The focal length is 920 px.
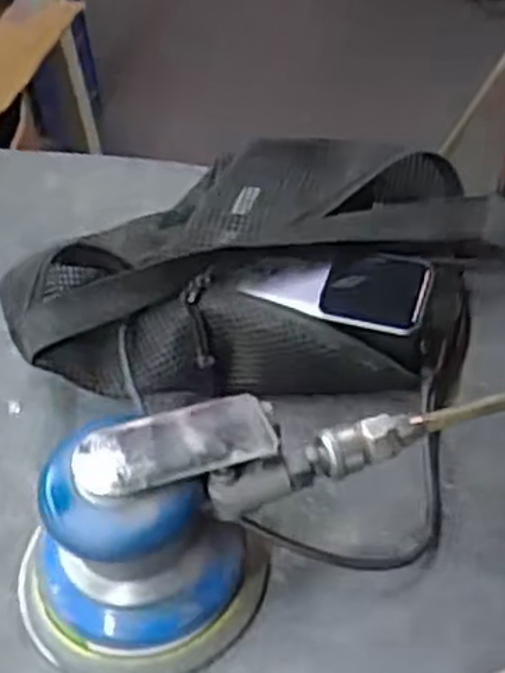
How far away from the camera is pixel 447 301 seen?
554mm

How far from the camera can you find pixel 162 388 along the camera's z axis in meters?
0.509

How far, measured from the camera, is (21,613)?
44.0 centimetres

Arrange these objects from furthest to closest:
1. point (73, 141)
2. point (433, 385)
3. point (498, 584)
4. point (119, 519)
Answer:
point (73, 141)
point (433, 385)
point (498, 584)
point (119, 519)

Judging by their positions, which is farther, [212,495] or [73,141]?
[73,141]

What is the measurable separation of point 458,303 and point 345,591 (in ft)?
0.652

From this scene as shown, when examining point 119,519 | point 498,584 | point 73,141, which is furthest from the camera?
point 73,141

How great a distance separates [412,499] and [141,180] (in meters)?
0.320

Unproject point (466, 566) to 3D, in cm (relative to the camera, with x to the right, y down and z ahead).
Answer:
(10.5, 11.3, 44.6)

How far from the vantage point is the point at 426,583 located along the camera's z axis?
441 millimetres

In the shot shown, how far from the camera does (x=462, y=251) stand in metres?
0.556

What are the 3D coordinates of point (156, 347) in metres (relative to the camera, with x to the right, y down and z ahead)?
(-0.052, 0.006, 0.509)

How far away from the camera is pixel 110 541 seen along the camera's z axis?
1.256ft

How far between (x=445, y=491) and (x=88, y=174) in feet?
1.150

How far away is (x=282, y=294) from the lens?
511mm

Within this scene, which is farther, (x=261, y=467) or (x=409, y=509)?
(x=409, y=509)

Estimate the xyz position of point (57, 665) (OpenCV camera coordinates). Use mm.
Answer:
(-89, 151, 421)

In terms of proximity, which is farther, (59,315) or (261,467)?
(59,315)

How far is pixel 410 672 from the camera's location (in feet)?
1.352

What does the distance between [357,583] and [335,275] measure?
169mm

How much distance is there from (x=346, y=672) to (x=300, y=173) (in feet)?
0.973

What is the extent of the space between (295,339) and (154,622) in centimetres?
17.0

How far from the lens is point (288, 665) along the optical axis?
1.365 feet
